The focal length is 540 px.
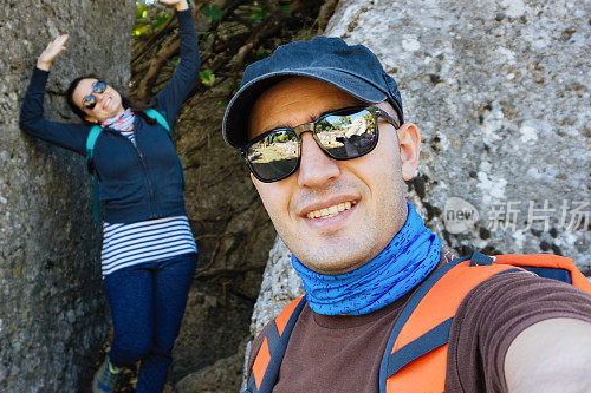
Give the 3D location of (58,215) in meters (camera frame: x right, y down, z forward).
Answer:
(-1.30, 0.10, 2.87)

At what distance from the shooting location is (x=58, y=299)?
281 centimetres

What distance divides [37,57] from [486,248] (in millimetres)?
2333

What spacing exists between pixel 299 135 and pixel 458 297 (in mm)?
522

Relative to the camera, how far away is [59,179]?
2922mm

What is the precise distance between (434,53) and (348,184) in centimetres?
135

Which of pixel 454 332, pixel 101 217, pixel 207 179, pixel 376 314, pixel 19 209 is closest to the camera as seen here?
pixel 454 332

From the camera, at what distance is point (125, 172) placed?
281 centimetres

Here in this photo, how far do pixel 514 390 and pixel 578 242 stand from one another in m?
1.45

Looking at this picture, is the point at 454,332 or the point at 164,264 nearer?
the point at 454,332

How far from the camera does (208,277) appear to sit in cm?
456

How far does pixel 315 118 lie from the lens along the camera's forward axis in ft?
4.28

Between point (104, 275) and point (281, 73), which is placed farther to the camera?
point (104, 275)

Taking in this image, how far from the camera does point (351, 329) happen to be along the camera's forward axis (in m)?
1.21

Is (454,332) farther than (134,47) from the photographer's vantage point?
No

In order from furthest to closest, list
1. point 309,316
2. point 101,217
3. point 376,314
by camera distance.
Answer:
point 101,217 → point 309,316 → point 376,314

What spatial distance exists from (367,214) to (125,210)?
189cm

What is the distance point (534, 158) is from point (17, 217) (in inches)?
90.1

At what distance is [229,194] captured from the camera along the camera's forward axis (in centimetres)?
487

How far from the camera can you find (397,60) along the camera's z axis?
2.42 m

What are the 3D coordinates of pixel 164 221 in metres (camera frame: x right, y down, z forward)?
(-0.71, 0.13, 2.88)

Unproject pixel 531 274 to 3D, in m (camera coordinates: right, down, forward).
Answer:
(0.42, 0.14, 1.03)

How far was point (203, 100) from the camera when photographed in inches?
191
